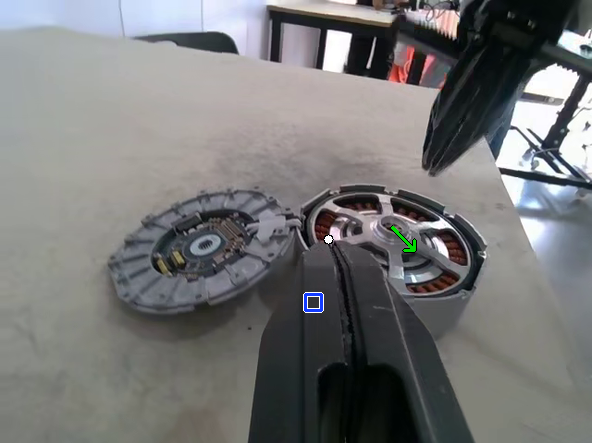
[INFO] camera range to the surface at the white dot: 16 centimeters
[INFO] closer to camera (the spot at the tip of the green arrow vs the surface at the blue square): the surface at the blue square
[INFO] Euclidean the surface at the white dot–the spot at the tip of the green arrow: 4 centimeters
